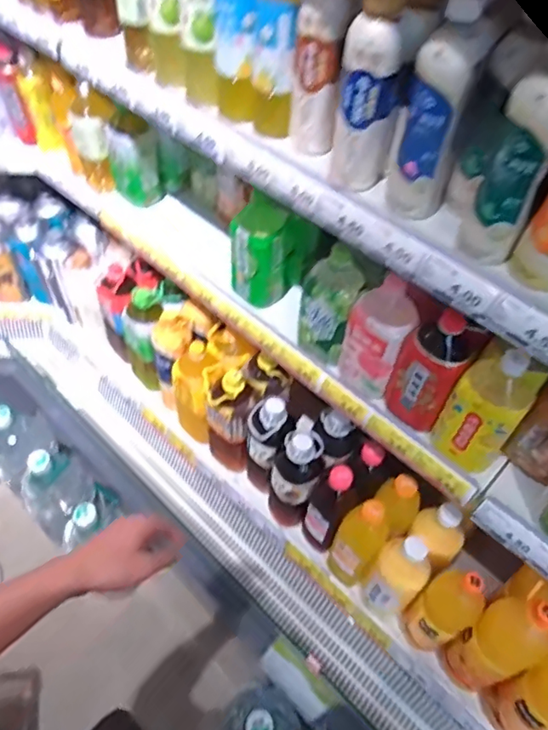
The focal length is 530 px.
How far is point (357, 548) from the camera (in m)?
0.999
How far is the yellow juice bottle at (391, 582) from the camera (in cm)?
98.7
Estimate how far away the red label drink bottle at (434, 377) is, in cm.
77.5
